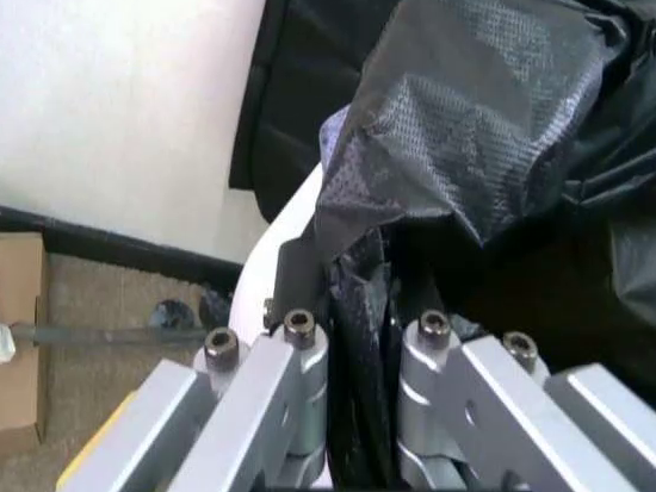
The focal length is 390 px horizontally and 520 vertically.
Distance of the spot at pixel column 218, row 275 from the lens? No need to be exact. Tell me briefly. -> Its depth is about 24 in.
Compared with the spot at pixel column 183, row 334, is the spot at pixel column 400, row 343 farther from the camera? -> No
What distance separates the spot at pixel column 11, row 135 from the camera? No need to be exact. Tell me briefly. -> Maybe 16 in.
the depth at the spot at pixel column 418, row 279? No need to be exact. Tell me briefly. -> Somewhere near 4 in.
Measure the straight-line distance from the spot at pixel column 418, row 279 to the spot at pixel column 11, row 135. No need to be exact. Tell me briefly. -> Best guess: 20 in.
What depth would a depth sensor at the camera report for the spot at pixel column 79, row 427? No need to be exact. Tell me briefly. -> About 18 in.
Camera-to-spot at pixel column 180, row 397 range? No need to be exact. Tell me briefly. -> About 3 in from the camera.
